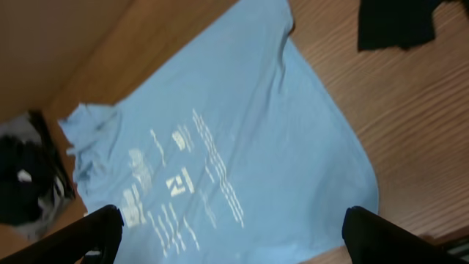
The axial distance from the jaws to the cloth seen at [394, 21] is 333 mm.
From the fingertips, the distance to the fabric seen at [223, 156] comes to 392 mm.
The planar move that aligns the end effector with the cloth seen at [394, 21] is 250 mm right and 74 mm up.
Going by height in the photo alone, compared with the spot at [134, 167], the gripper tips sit lower.
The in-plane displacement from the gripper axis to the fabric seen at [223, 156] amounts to 20 mm left and 178 mm down.
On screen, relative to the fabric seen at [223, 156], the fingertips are lower.
